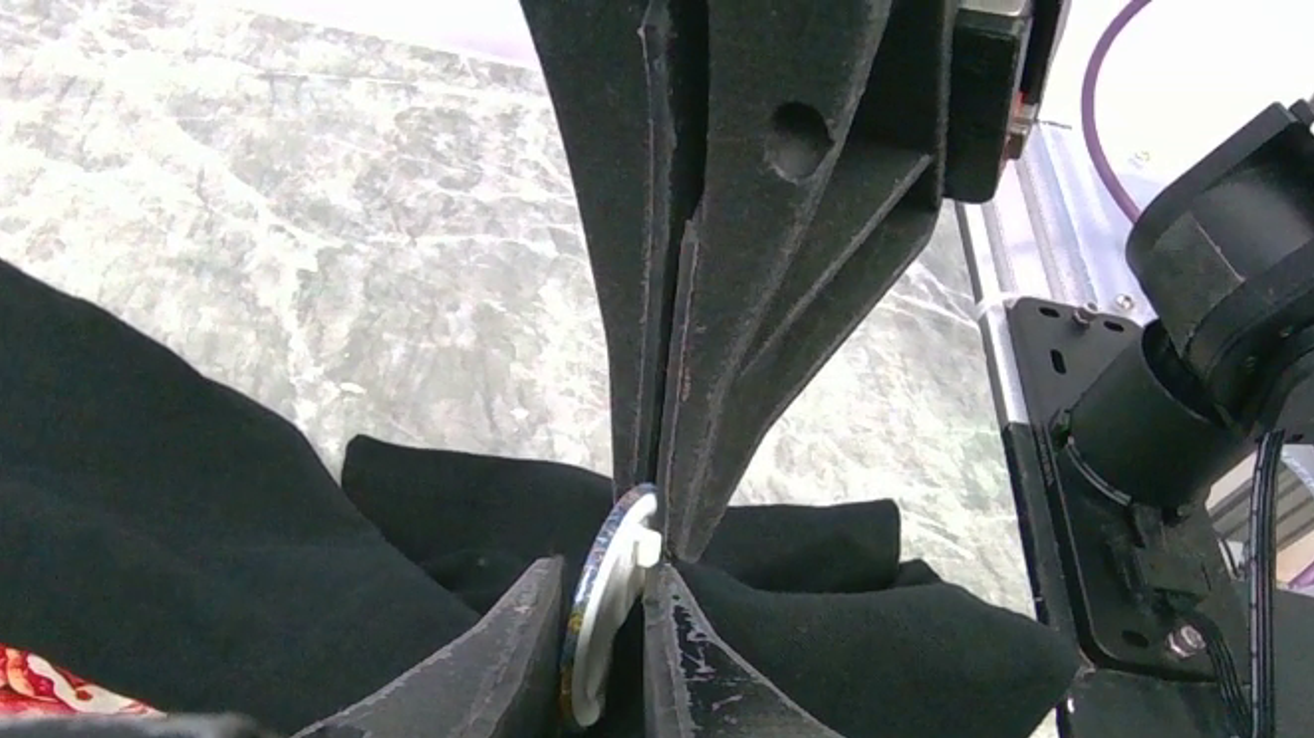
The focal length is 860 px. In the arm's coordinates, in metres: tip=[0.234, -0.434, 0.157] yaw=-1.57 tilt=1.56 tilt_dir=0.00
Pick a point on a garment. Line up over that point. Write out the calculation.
Garment: pixel (26, 435)
Going straight down, the gripper lands at: (605, 582)
Gap right in the image ≈ -0.198 m
Gap up in the image ≈ 0.119 m
Image right, in the arm's axes = (cos(yaw), sin(yaw)) = (cos(-1.57), sin(-1.57)) = (0.001, -1.000)
Image up, in the arm's axes = (-sin(yaw), cos(yaw)) = (1.000, 0.001)
Move = gap right * image right + gap up * image up = -0.198 * (0.001, -1.000) + 0.119 * (1.000, 0.001) = (0.119, 0.198) m
New position = tip + move = (0.234, -0.434) + (0.119, 0.198) = (0.353, -0.236) m
Distance to move = sqrt(0.119^2 + 0.198^2) = 0.231 m
Lined up already (within 0.02 m)? 0.231 >= 0.02, so no
